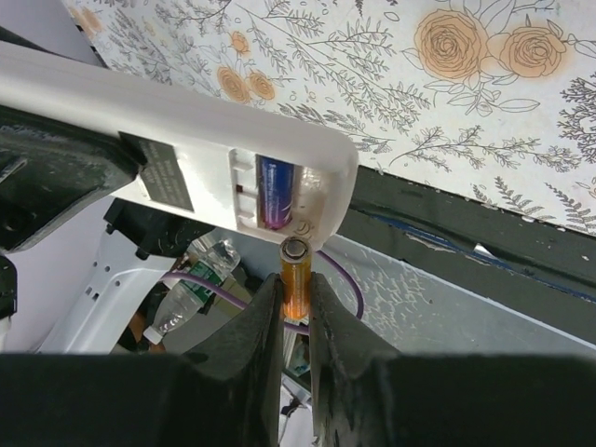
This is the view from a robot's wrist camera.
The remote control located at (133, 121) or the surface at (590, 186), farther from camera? The surface at (590, 186) is the more distant one.
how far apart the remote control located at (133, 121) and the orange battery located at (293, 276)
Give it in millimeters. Looks like 64 mm.
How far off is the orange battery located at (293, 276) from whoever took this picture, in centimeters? I'd estimate 12.6 cm.
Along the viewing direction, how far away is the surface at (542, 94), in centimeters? It's about 20.2 cm away.
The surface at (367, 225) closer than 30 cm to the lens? Nope
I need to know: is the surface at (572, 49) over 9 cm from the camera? Yep
